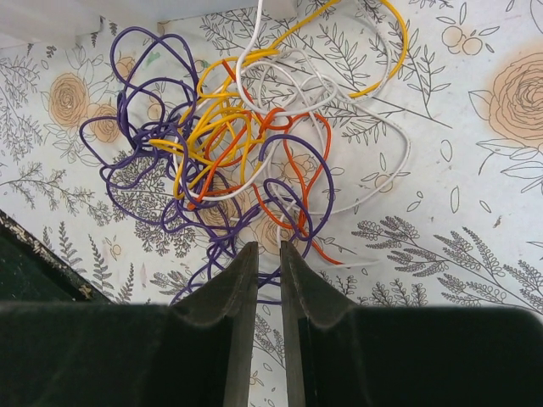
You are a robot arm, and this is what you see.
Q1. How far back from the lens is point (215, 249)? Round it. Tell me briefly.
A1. Approximately 20 centimetres.

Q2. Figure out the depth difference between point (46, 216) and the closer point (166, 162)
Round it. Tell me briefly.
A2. I'd say 4 centimetres.

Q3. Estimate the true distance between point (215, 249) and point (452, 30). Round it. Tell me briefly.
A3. My estimate is 17 centimetres.

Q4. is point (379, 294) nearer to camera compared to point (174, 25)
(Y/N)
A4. Y

